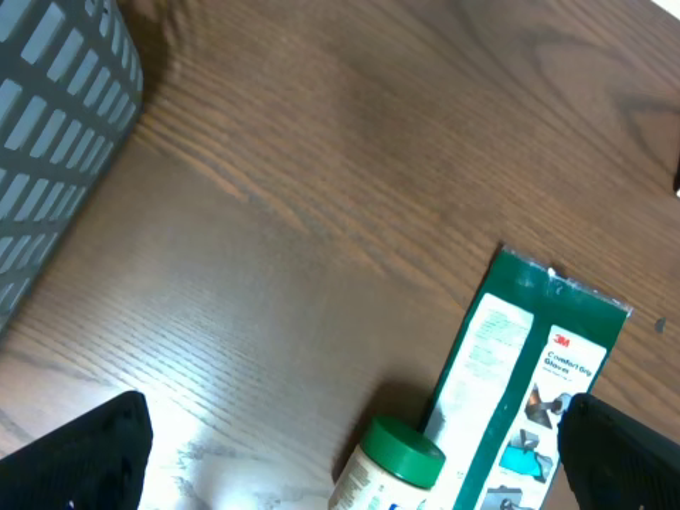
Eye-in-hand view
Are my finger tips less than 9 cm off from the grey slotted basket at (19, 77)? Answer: no
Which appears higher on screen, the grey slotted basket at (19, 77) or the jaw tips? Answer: the grey slotted basket at (19, 77)
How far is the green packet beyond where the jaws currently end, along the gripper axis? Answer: approx. 27.0 cm
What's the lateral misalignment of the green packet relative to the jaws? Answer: right: 17.0 cm
